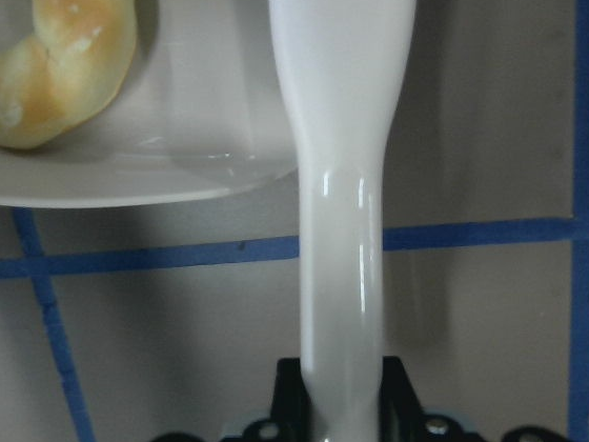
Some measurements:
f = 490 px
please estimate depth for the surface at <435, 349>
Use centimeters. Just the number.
21
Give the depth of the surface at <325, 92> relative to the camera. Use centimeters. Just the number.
13
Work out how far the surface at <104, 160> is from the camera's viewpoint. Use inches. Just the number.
8
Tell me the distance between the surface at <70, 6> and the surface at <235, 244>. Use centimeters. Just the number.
11
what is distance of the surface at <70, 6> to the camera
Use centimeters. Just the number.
17
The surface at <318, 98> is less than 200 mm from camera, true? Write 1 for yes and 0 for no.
1
